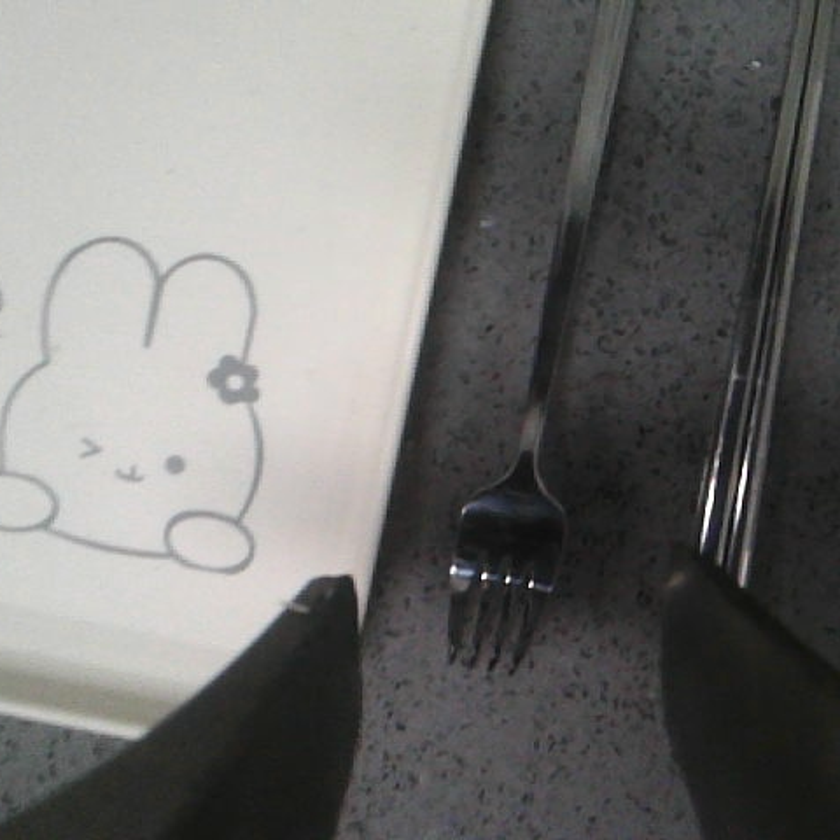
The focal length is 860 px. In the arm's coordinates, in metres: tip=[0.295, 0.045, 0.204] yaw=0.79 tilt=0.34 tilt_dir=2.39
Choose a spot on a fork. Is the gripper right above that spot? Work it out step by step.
Fork: at (511, 538)
Spot straight below the gripper: (523, 528)
Error right in the picture ≈ -0.003 m
Error up in the picture ≈ -0.001 m
Picture right, in the arm's axes = (cos(yaw), sin(yaw)) = (cos(0.79), sin(0.79)) = (0.704, 0.710)
Picture up, in the arm's axes = (-sin(yaw), cos(yaw)) = (-0.710, 0.704)
Move = error right * picture right + error up * picture up = -0.003 * (0.704, 0.710) + (-0.001) * (-0.710, 0.704) = (-0.001, -0.003) m
New position = tip + move = (0.295, 0.045) + (-0.001, -0.003) = (0.294, 0.042) m
Length of the move = sqrt((-0.001)^2 + (-0.003)^2) = 0.003 m
Lined up (within 0.02 m)? 0.003 < 0.02, so yes
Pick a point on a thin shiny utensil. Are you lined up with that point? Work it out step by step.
Thin shiny utensil: at (728, 489)
Spot straight below the gripper: (523, 528)
Error right in the picture ≈ 0.050 m
Error up in the picture ≈ 0.008 m
Picture right, in the arm's axes = (cos(yaw), sin(yaw)) = (cos(0.79), sin(0.79)) = (0.704, 0.710)
Picture up, in the arm's axes = (-sin(yaw), cos(yaw)) = (-0.710, 0.704)
Move = error right * picture right + error up * picture up = 0.050 * (0.704, 0.710) + 0.008 * (-0.710, 0.704) = (0.030, 0.041) m
New position = tip + move = (0.295, 0.045) + (0.030, 0.041) = (0.325, 0.086) m
Length of the move = sqrt(0.030^2 + 0.041^2) = 0.051 m
Lined up (within 0.02 m)? 0.051 >= 0.02, so no
